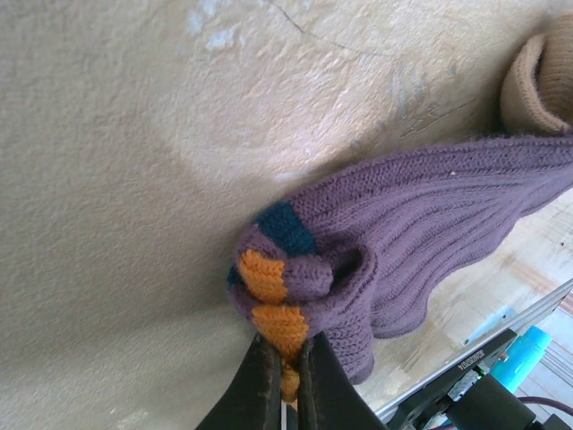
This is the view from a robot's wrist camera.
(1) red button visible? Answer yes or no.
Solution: No
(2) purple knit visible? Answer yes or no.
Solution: Yes
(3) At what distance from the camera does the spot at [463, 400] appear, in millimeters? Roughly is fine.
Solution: Approximately 337 millimetres
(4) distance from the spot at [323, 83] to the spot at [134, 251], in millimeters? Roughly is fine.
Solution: Approximately 53 millimetres
